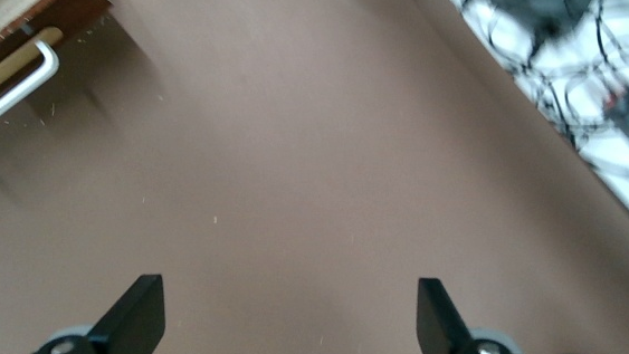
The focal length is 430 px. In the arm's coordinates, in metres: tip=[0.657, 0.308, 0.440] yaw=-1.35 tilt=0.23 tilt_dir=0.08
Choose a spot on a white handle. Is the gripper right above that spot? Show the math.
White handle: pixel (46, 70)
Going straight down, the gripper lands at: (303, 210)
Offset right in the picture ≈ -0.269 m
Offset up in the picture ≈ 0.161 m
Picture right, in the arm's axes = (cos(yaw), sin(yaw)) = (cos(-1.35), sin(-1.35)) = (0.219, -0.976)
Picture up, in the arm's axes = (-sin(yaw), cos(yaw)) = (0.976, 0.219)
Move = offset right × picture right + offset up × picture up = -0.269 × (0.219, -0.976) + 0.161 × (0.976, 0.219) = (0.098, 0.298) m
Target = tip + move = (0.657, 0.308) + (0.098, 0.298) = (0.755, 0.606) m
Length of the move = √(0.098² + 0.298²) = 0.314 m
Lined up (within 0.02 m)? 0.314 ≥ 0.02, so no
